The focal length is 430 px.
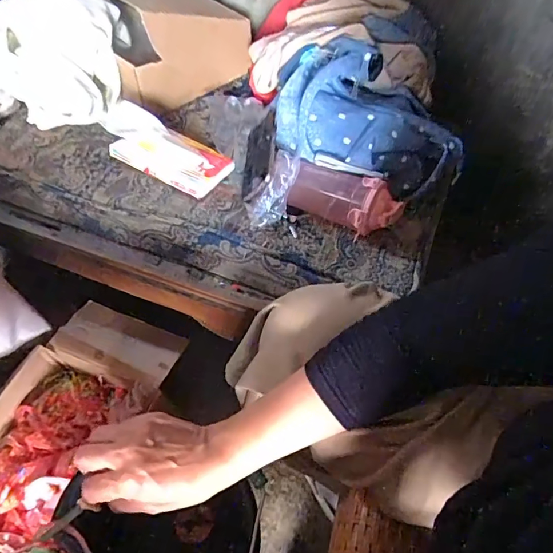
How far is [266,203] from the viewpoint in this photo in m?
0.682

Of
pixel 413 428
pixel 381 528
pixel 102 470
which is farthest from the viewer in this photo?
pixel 381 528

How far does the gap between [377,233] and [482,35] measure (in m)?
0.415

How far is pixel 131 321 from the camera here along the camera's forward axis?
831 millimetres

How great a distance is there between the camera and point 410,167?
26.71 inches

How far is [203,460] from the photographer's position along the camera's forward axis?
0.364 m

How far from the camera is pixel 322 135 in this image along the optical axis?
2.279 feet

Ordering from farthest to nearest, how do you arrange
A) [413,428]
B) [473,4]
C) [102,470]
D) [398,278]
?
1. [473,4]
2. [398,278]
3. [413,428]
4. [102,470]

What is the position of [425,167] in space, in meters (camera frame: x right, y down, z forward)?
(0.234, -0.169, 0.681)

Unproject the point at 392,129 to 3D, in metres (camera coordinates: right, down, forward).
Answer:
(0.175, -0.220, 0.661)

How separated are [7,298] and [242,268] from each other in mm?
396

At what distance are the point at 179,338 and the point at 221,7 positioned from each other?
616mm

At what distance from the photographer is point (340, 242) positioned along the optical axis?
666 millimetres

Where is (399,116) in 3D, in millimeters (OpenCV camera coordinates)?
(188, -241, 668)

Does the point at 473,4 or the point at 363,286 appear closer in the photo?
the point at 363,286

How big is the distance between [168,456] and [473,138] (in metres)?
0.841

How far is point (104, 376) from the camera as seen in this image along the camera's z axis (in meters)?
0.785

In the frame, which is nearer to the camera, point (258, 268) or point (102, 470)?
point (102, 470)

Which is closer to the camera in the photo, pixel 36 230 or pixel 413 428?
pixel 413 428

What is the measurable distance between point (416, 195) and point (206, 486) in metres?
0.540

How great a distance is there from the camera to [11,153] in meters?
0.736

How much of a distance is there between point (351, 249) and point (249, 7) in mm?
558

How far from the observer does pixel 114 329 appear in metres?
0.822
